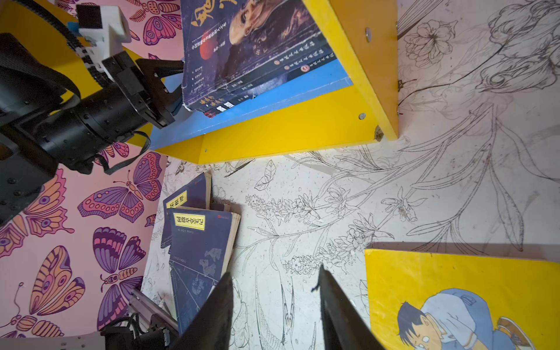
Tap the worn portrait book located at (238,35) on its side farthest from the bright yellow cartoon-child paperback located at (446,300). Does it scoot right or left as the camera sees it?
right

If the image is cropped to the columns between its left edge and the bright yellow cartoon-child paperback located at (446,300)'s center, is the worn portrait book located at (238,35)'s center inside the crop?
yes

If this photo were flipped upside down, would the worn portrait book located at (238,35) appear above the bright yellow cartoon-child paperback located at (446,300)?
no

